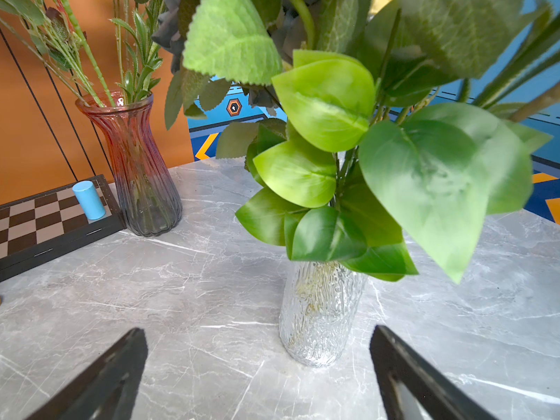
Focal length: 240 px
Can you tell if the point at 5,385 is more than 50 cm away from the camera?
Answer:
no
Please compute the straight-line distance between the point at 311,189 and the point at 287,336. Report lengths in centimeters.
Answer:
Straight line: 21.7 cm.
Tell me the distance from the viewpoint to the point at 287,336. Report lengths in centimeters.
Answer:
27.8 cm from the camera.
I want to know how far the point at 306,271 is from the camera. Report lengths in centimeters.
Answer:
Close to 21.9 cm.
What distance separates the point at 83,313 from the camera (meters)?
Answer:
The point at 83,313 sits about 0.300 m away.
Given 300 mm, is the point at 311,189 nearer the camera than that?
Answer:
yes
